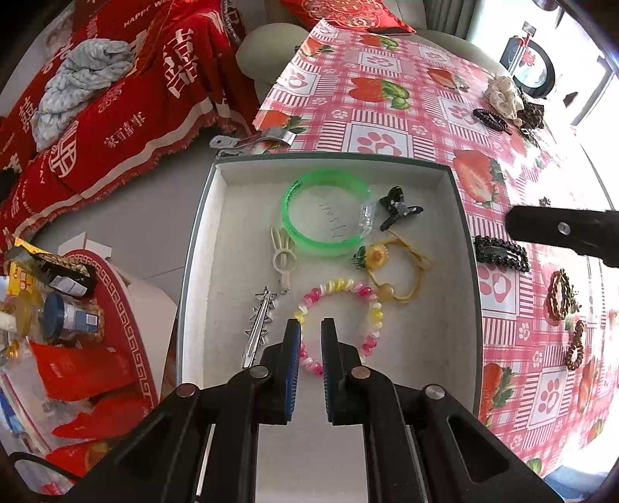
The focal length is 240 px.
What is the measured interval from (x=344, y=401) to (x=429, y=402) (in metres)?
0.028

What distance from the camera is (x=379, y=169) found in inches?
7.39

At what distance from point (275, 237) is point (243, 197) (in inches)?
2.10

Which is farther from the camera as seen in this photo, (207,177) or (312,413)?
(207,177)

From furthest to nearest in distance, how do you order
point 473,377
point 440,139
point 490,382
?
point 440,139
point 490,382
point 473,377

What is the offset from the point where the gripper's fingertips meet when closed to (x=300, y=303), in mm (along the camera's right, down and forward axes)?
(-8, -7, 38)

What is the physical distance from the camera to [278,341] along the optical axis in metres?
0.166

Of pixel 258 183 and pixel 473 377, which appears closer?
pixel 473 377

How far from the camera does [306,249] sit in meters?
0.179

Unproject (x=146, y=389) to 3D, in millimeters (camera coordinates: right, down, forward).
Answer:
(-322, 243, 334)

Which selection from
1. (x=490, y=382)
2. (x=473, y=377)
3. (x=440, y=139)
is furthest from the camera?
(x=440, y=139)

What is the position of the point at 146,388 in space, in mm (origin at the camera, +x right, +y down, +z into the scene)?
(-322, 241, 335)

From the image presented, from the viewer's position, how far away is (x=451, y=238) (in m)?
0.176

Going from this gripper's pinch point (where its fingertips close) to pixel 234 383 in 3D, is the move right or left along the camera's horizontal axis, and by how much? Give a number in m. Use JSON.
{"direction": "left", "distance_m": 0.026}

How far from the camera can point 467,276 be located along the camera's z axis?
0.155 m

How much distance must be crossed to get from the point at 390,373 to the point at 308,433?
2.99 inches

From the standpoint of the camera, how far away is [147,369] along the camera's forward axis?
349mm

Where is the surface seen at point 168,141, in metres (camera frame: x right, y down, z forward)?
(-0.577, -0.497, 0.739)

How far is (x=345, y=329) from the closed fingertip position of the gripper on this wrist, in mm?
45

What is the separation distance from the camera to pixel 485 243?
0.594 ft

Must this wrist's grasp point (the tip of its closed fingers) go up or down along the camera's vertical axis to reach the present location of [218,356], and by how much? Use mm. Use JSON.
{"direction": "down", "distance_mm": 36}

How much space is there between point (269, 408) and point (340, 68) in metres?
0.417

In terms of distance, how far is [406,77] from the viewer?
27.4 cm

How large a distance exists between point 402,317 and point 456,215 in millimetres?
96

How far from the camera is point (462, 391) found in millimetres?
136

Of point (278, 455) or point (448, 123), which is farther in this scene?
point (448, 123)

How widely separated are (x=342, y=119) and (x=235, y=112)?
0.726 metres
